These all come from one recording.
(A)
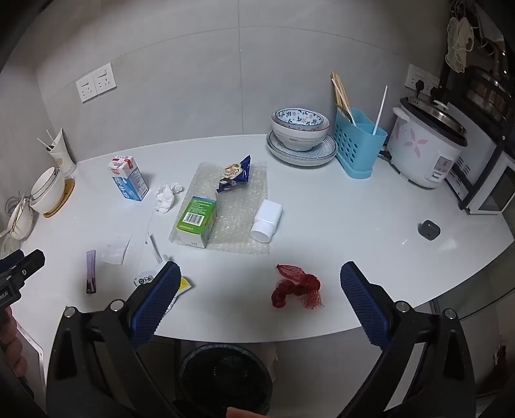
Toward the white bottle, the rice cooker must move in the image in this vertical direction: down.
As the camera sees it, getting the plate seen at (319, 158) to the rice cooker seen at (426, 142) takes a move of 0.283 m to the right, 0.050 m up and 0.092 m back.
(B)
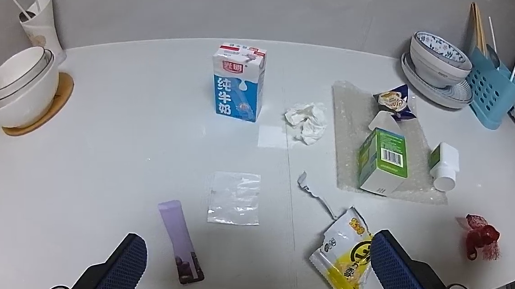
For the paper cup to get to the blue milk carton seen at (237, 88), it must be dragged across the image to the right.
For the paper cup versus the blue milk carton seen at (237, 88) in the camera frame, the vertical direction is up.
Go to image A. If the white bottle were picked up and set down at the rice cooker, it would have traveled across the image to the right.
